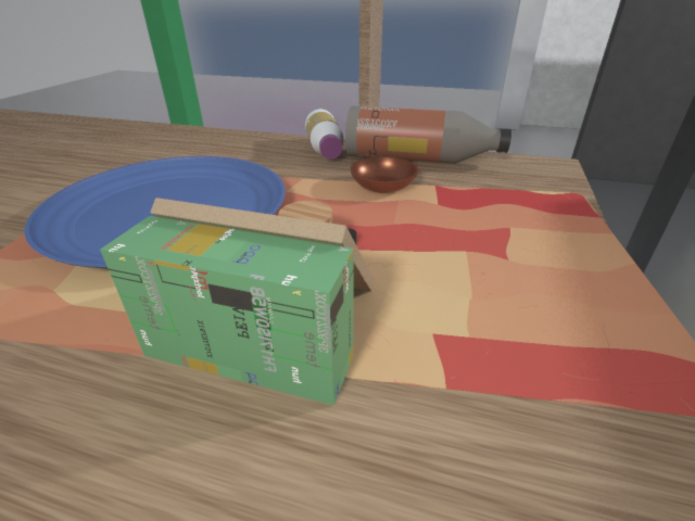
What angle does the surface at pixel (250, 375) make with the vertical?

~0°

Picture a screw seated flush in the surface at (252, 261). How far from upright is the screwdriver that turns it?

~0°

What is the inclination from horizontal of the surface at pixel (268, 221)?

~39°

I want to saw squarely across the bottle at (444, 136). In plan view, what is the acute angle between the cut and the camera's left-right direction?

~77°

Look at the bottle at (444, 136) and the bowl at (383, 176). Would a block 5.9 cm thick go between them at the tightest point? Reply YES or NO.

NO

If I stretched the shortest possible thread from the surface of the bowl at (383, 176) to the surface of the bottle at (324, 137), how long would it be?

~5.1 cm

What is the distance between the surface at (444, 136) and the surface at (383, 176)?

~9.3 cm

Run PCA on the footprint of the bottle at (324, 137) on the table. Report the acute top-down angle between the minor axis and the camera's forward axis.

~79°

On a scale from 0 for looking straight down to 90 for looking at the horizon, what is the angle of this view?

~56°

